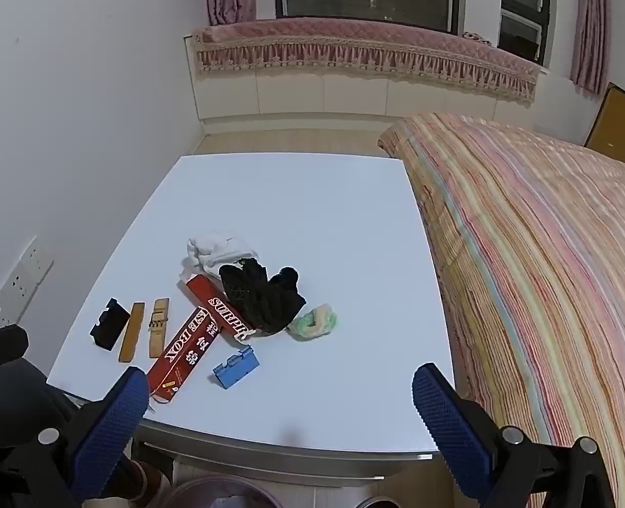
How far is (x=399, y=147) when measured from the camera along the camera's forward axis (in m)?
0.81

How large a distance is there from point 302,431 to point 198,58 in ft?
5.61

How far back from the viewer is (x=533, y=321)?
0.36m

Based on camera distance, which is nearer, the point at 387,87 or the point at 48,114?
the point at 48,114

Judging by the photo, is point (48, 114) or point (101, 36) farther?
point (101, 36)

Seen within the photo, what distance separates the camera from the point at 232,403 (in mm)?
201

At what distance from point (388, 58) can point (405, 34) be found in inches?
6.69

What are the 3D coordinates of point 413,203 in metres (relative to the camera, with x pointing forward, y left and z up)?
(0.373, -0.124, 0.063)

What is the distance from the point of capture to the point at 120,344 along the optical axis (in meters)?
0.23

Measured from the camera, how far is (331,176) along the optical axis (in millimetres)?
411

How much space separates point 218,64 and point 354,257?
5.052 feet

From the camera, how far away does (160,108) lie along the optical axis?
112.5 cm

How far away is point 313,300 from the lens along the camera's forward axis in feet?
0.88

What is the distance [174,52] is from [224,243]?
142.2 cm

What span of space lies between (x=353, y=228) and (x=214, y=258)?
151 millimetres

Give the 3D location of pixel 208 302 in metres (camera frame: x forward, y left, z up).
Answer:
(0.245, 0.084, -0.039)

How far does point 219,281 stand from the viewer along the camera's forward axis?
10.44 inches

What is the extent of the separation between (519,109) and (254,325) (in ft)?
6.63

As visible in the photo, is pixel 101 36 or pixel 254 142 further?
pixel 254 142

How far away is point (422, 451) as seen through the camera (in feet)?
0.58

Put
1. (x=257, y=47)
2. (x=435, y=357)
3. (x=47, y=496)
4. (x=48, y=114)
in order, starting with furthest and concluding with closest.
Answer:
1. (x=257, y=47)
2. (x=48, y=114)
3. (x=435, y=357)
4. (x=47, y=496)

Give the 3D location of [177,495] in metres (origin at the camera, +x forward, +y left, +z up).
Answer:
(0.338, 0.193, -0.357)

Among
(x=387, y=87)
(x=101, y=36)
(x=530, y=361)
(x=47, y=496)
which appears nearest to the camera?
(x=47, y=496)
